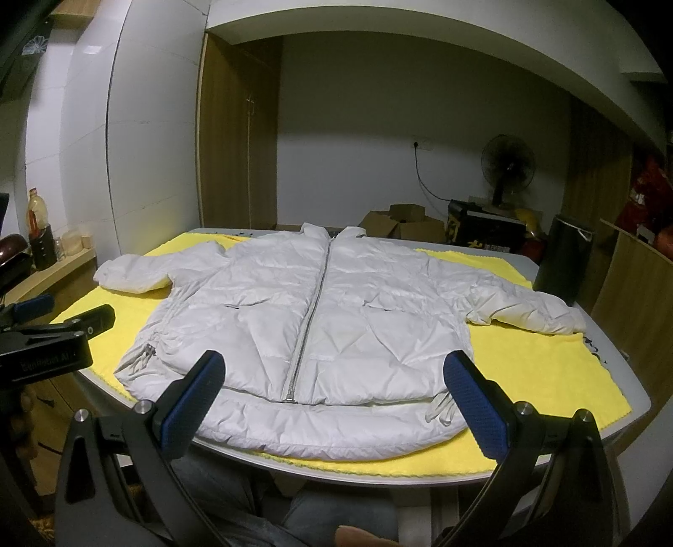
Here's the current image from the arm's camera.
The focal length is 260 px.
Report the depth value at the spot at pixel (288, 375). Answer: 12.1 inches
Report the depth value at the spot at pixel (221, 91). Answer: 38.6 inches
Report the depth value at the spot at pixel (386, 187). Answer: 78.4 inches
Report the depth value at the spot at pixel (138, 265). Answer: 23.7 inches
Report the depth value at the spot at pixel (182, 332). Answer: 14.1 inches
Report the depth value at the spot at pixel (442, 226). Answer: 66.4 inches
